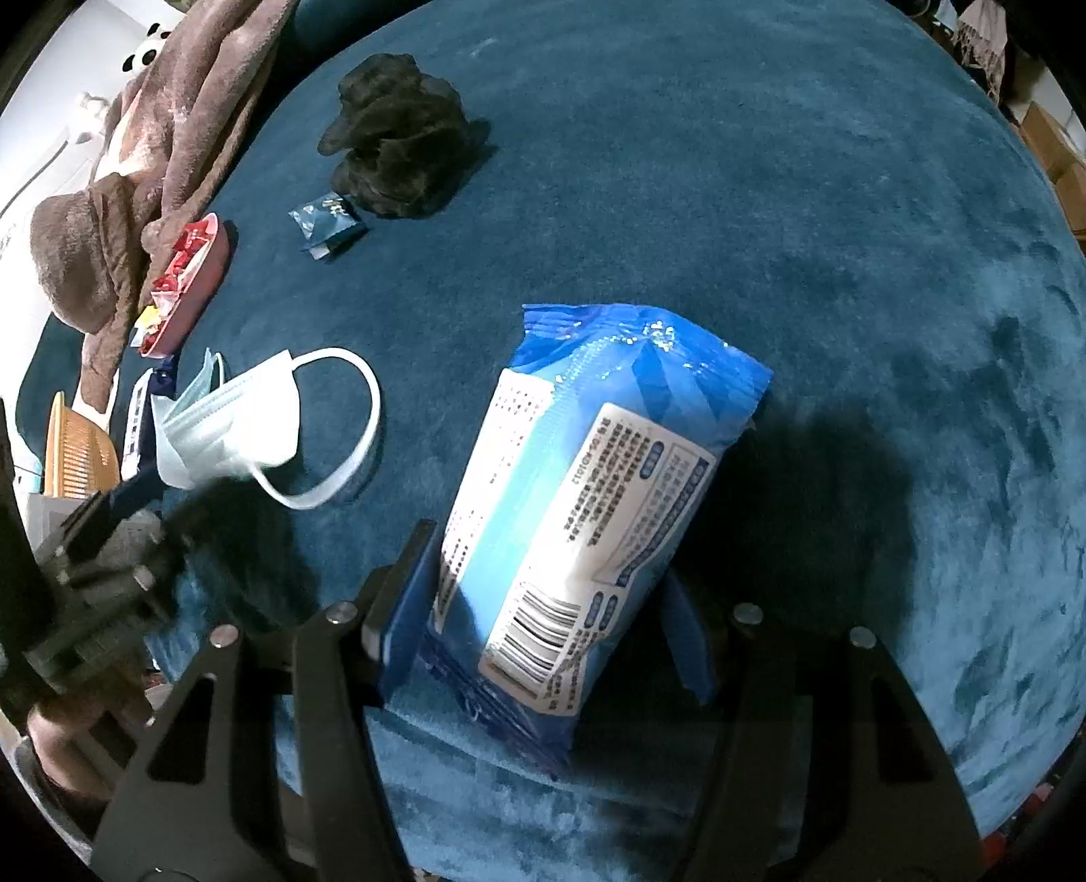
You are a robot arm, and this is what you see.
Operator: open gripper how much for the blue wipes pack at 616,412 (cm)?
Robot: 5.3
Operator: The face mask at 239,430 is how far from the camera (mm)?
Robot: 170
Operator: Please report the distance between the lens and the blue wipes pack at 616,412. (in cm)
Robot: 8.3
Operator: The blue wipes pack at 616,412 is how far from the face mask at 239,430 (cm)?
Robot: 18.7
